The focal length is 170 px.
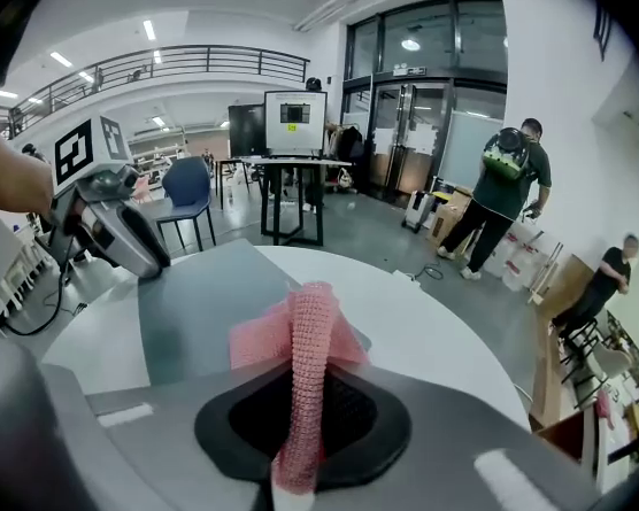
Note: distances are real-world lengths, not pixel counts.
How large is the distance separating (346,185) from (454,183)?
2232mm

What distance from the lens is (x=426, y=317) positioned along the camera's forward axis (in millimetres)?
179

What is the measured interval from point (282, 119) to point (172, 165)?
3.396ft

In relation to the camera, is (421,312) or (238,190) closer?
(421,312)

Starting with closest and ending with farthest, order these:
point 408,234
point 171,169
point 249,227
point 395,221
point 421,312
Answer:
point 421,312 < point 171,169 < point 249,227 < point 408,234 < point 395,221

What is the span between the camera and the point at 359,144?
3435mm

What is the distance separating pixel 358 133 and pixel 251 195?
2661 millimetres

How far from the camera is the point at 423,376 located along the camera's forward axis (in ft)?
0.391

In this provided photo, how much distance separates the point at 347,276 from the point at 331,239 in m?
1.677

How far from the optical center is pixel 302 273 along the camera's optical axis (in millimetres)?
216

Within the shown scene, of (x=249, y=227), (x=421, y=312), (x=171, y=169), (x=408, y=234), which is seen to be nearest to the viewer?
(x=421, y=312)

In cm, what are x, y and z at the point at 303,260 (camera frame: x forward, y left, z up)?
(24.0, 2.2, -0.6)

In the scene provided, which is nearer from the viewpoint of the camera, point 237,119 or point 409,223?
point 237,119

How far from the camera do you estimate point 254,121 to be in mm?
1281

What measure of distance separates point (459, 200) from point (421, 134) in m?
1.586

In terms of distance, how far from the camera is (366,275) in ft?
0.754

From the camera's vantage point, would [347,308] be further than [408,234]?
No

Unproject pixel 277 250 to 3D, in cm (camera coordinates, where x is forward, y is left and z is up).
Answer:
(24.7, 6.1, 0.7)

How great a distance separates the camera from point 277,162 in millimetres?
1058

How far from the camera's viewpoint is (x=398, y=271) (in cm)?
143.2

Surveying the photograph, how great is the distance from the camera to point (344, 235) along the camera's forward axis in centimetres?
199.5

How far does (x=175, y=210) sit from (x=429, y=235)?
2906 millimetres

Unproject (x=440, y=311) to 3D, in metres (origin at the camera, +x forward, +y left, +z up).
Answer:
(0.189, -0.154, -0.069)
